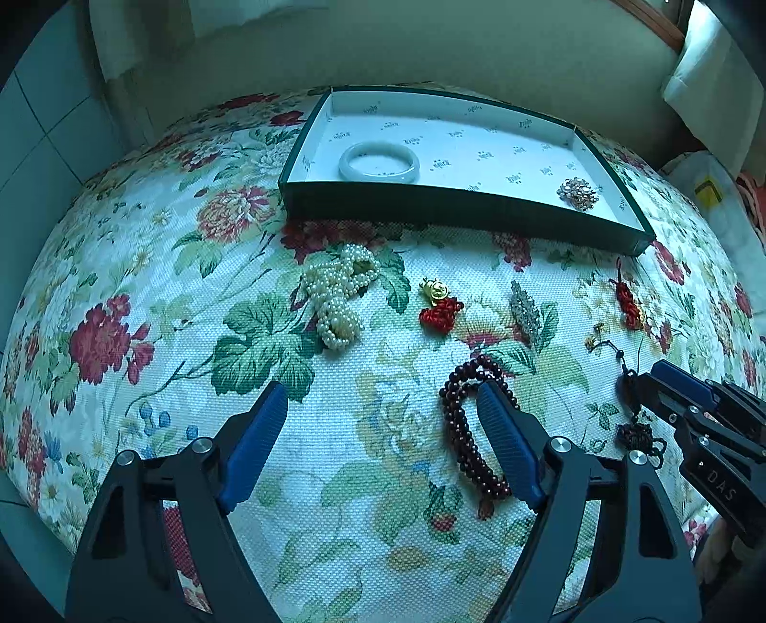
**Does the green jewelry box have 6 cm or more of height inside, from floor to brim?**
No

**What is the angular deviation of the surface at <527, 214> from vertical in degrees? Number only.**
5

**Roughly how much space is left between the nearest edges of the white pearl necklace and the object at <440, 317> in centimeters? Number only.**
3

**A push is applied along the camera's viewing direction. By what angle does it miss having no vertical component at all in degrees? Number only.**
61

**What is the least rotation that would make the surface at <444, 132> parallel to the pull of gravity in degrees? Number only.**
89

